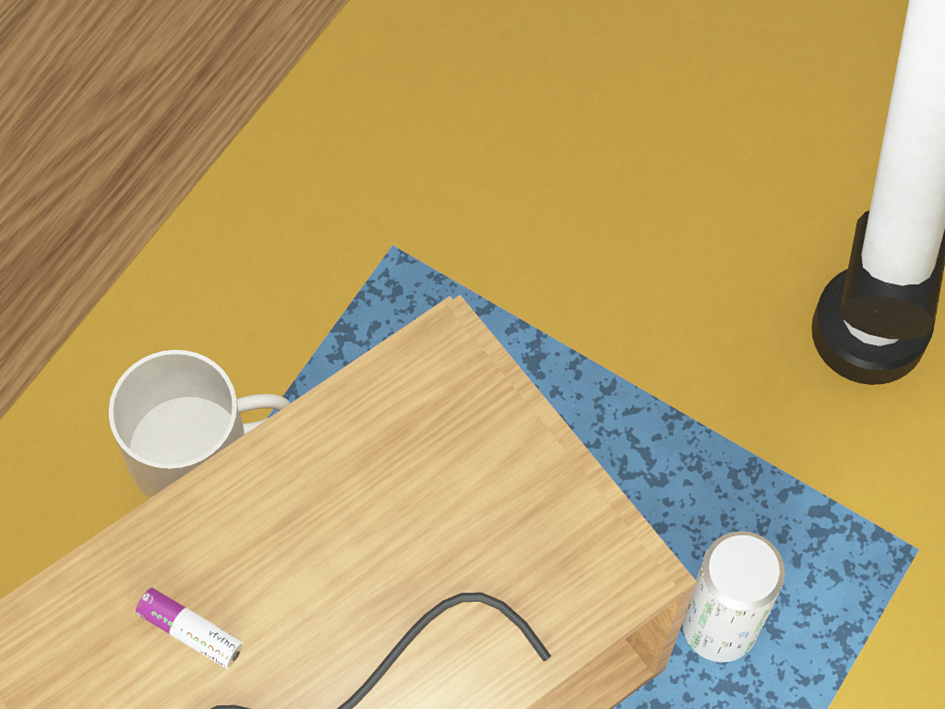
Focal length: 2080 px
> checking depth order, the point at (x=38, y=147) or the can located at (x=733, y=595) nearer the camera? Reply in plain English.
In this photo, of the point at (x=38, y=147) and the can located at (x=733, y=595), the one closer to the camera is the can located at (x=733, y=595).
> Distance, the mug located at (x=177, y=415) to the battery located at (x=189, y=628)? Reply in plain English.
The straight-line distance between the mug located at (x=177, y=415) and the battery located at (x=189, y=628) is 31 centimeters.
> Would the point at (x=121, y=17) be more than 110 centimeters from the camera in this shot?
Yes.
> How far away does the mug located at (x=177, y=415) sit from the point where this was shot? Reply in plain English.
Relative to the camera, the mug located at (x=177, y=415) sits at a depth of 151 centimeters.
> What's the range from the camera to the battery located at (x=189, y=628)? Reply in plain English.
The battery located at (x=189, y=628) appears at a camera distance of 122 centimeters.
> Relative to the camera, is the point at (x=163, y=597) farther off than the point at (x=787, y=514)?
No.
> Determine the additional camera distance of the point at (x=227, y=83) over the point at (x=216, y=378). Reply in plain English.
The extra depth of the point at (x=227, y=83) over the point at (x=216, y=378) is 119 centimeters.
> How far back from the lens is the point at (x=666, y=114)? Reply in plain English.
The camera sees the point at (x=666, y=114) at a depth of 162 centimeters.
